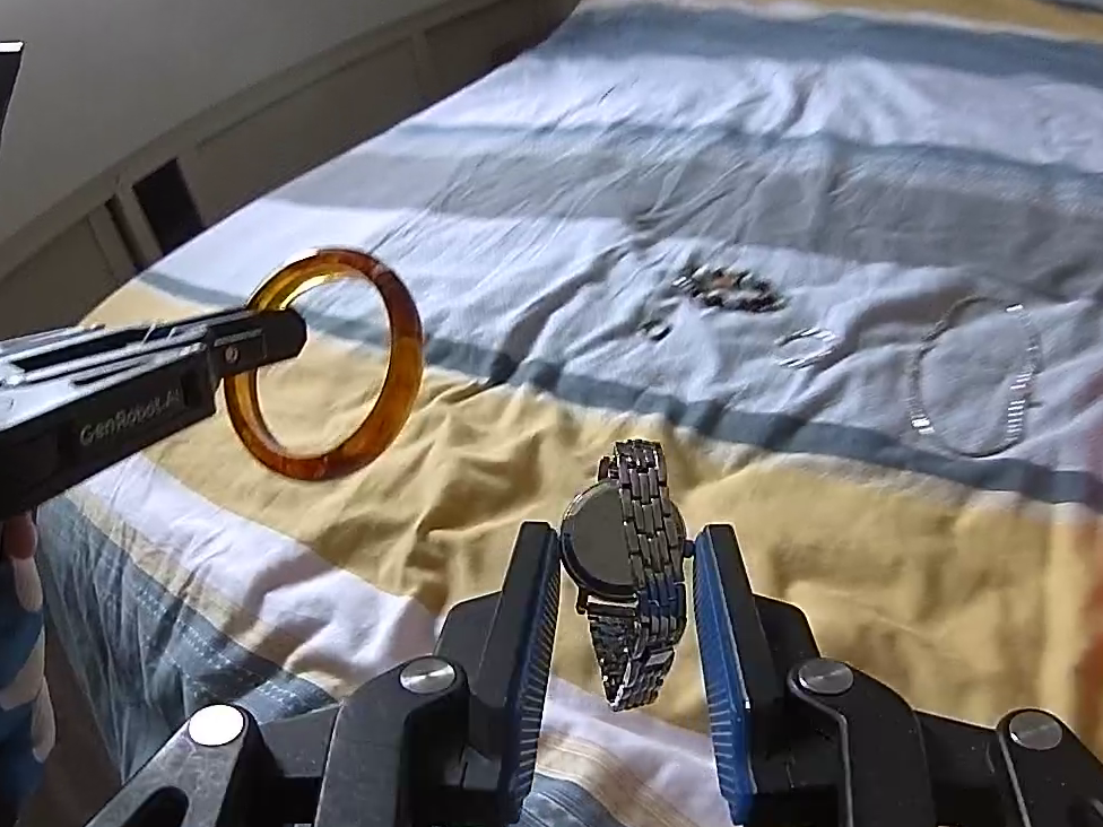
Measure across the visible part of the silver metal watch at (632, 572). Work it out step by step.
Physical span ≈ 1.9 cm
Opposite edges: (578, 589), (685, 557)
Apparent span = √((685 − 578)² + (589 − 557)²) = 112 px
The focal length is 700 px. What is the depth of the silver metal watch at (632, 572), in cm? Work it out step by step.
Distance from the camera = focal length × physical span / apparent span = 700 × 1.9 / 112 = 11.9 cm
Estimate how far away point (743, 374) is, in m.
0.437
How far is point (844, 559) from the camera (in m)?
0.316
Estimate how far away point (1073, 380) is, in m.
0.382
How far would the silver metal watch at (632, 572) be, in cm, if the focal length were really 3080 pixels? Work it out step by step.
Distance from the camera = focal length × physical span / apparent span = 3080 × 1.9 / 112 = 52.2 cm
